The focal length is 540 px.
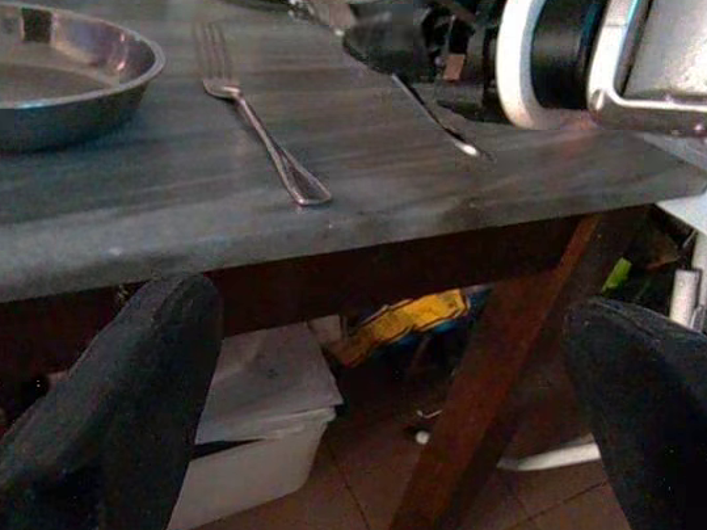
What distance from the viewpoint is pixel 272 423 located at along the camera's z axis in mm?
713

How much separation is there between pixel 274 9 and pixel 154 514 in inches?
21.21

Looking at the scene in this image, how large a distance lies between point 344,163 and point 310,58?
0.589ft

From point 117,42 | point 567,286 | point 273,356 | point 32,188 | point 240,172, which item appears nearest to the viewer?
point 32,188

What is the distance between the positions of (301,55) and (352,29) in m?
0.184

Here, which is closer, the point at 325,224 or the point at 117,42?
the point at 325,224

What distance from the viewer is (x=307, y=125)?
307mm

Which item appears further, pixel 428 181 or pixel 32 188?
pixel 428 181

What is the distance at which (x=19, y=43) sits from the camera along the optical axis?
283 mm

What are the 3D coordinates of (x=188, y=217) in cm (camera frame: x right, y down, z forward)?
(-6.8, -2.0, 21.7)

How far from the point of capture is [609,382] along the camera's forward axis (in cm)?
8.5

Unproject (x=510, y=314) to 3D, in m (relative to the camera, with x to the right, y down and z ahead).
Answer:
(0.144, 0.045, 0.485)

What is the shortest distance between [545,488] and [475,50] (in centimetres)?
95.5

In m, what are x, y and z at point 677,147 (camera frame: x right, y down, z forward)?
(0.231, -0.084, 0.376)

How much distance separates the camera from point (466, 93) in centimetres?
22.3

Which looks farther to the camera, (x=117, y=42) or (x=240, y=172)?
(x=117, y=42)

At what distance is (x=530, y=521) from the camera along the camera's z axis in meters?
0.908

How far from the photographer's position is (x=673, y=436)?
7.0 centimetres

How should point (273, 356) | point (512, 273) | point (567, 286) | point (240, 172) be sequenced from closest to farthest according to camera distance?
point (240, 172), point (512, 273), point (567, 286), point (273, 356)

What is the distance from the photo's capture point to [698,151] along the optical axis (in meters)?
0.380

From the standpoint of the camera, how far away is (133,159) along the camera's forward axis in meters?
0.245

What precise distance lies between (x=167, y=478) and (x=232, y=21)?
18.55 inches

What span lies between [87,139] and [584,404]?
0.239 m
